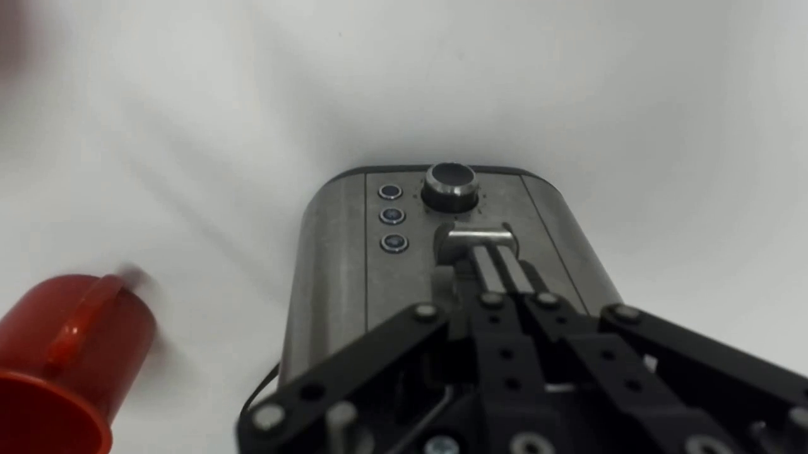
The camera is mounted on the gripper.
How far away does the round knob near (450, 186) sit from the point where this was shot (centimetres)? I'd say 19.9 cm.
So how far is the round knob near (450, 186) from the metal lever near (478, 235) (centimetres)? roughly 3.4 cm
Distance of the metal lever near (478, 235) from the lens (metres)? 0.174 m from the camera.
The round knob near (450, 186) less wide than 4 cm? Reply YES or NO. YES
